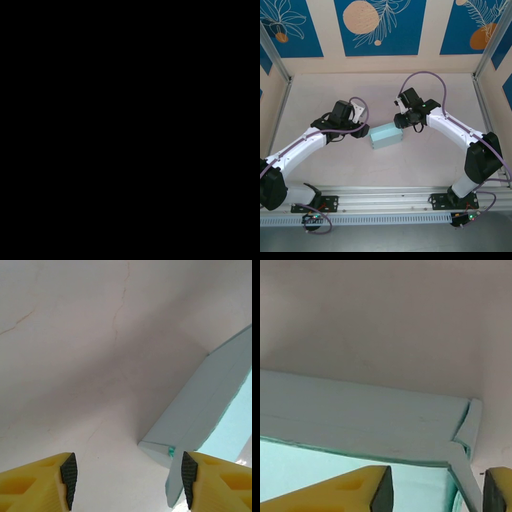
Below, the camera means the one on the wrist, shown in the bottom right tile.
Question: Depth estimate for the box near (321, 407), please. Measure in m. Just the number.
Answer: 0.173

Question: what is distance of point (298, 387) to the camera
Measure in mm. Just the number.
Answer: 212

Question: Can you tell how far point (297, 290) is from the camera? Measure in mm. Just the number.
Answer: 247

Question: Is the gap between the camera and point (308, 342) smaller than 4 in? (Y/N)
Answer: N.

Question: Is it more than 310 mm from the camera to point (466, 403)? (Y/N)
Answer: N.

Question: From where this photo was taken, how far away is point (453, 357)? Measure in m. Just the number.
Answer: 0.222

